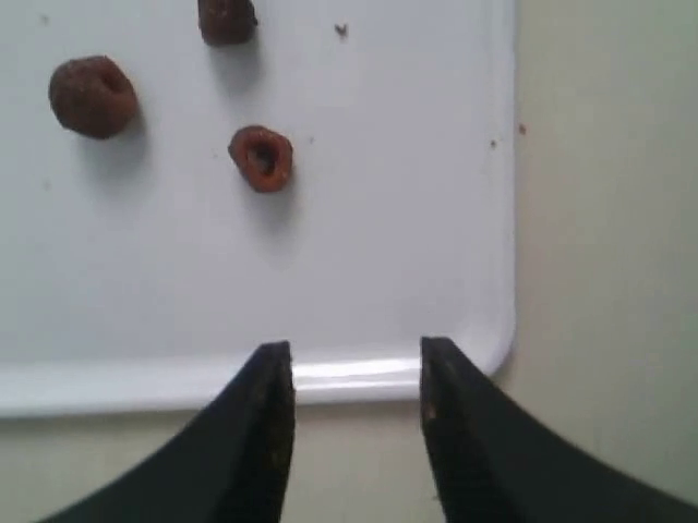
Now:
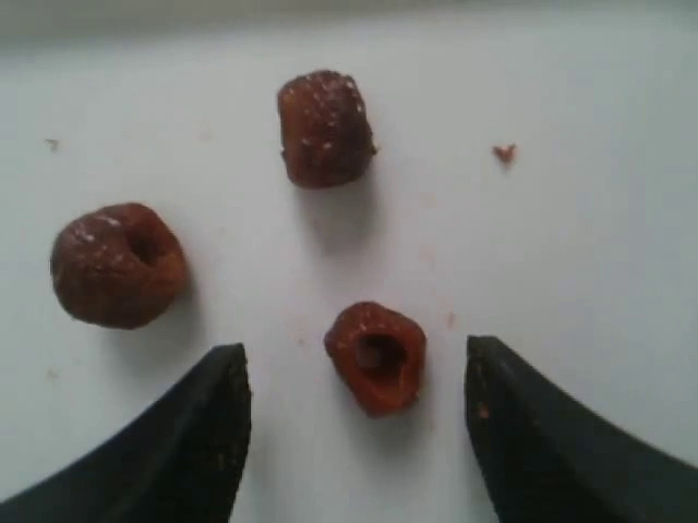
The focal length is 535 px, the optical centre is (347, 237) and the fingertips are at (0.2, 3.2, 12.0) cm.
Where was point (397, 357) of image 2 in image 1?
[273, 156]
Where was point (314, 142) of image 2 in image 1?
[216, 10]
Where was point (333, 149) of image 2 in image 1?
[228, 16]
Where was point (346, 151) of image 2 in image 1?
[235, 17]
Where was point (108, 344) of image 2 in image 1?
[84, 154]
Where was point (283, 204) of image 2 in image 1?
[199, 59]
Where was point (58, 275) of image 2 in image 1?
[54, 97]
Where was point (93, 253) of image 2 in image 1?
[78, 82]
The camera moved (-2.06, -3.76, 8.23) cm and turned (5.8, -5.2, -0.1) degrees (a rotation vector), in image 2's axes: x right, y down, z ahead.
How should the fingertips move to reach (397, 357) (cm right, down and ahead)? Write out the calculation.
Match in image 1: (273, 156)
Lens distortion: small
Corrected for the turn = (273, 156) rotated by (-5.8, 5.2, 0.1) degrees = (323, 211)
Parallax in y = 211 - 357 = -146 px
Pixels from centre = 211 - 237 = -26 px
Depth = (focal length * move down - pixels from centre * move ahead) / parallax = (535 * (-3.76) - (-26) * 8.23) / (-146) = (-2011.6 - (-213.98)) / (-146) = -1797.62 / (-146) = 12.3 cm
Right of the camera = (x - centre x) * depth / focal length = (397 - 347) * 12.3 / 535 = 1.1 cm
Down from the camera = (y - centre y) * depth / focal length = (357 - 237) * 12.3 / 535 = 2.8 cm
Offset = (right, down, depth) - fingertips = (1.1, 2.8, 12.3) - (0.2, 3.2, 12.0) = (0.9, -0.4, 0.3) cm
Between the fingers? yes
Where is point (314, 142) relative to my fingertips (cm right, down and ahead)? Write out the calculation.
Match in image 1: (216, 10)
Lens distortion: small
Corrected for the turn = (216, 10) rotated by (-5.8, 5.2, 0.1) degrees = (271, 75)
Parallax in y = 75 - 142 = -67 px
Pixels from centre = 75 - 237 = -162 px
Depth = (focal length * move down - pixels from centre * move ahead) / parallax = (535 * (-3.76) - (-162) * 8.23) / (-67) = (-2011.6 - (-1333.26)) / (-67) = -678.34 / (-67) = 10.1 cm
Right of the camera = (x - centre x) * depth / focal length = (314 - 347) * 10.1 / 535 = -0.6 cm
Down from the camera = (y - centre y) * depth / focal length = (142 - 237) * 10.1 / 535 = -1.8 cm
Offset = (right, down, depth) - fingertips = (-0.6, -1.8, 10.1) - (0.2, 3.2, 12.0) = (-0.8, -5.0, -1.9) cm
Between the fingers? no
